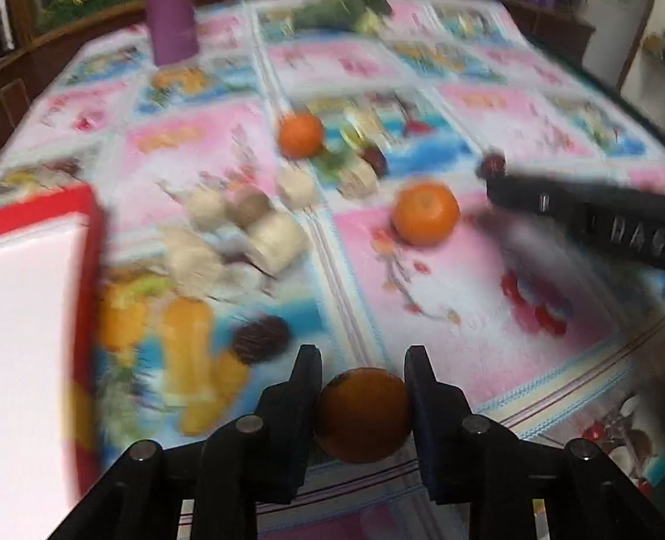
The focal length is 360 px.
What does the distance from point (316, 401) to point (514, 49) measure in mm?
601

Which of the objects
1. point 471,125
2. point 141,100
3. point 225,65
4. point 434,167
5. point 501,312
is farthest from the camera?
point 225,65

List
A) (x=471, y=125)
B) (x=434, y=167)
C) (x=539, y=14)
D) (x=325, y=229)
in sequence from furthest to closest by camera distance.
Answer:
(x=539, y=14) > (x=471, y=125) > (x=434, y=167) > (x=325, y=229)

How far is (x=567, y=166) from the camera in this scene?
251 mm

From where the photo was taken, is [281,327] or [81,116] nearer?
[281,327]

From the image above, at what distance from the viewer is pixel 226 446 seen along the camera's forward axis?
0.072 m

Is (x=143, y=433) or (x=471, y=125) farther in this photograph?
(x=471, y=125)

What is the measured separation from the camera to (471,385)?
0.471ft

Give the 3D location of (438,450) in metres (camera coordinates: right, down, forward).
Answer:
(0.023, 0.041, 0.073)

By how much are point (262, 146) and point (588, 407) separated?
0.843 feet

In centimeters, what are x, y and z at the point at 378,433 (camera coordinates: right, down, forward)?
(1.3, 4.9, 10.1)

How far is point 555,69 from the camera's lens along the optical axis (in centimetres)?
42.1

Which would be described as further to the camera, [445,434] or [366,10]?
[366,10]

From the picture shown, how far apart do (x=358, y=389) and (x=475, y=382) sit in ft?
0.221

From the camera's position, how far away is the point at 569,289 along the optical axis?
17.5cm

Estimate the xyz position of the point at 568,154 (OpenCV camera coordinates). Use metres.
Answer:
(0.210, -0.104, 0.264)

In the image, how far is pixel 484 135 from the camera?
0.879 ft

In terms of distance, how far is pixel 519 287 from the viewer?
17.6 centimetres

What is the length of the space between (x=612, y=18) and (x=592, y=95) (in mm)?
1326

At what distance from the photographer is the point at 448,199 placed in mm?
175

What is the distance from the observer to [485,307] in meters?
0.169

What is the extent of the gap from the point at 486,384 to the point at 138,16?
137.6 cm

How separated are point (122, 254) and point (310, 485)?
159 millimetres
